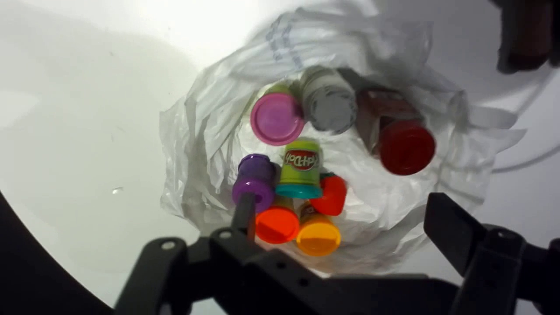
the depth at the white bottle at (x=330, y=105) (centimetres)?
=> 25.7 cm
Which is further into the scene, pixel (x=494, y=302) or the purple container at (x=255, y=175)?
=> the purple container at (x=255, y=175)
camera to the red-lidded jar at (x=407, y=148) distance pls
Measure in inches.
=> 9.9 in
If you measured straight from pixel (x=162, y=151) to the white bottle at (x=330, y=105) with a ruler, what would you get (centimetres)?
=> 21.7 cm
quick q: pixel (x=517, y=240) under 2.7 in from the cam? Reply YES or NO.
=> NO
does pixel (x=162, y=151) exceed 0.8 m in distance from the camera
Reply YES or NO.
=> NO
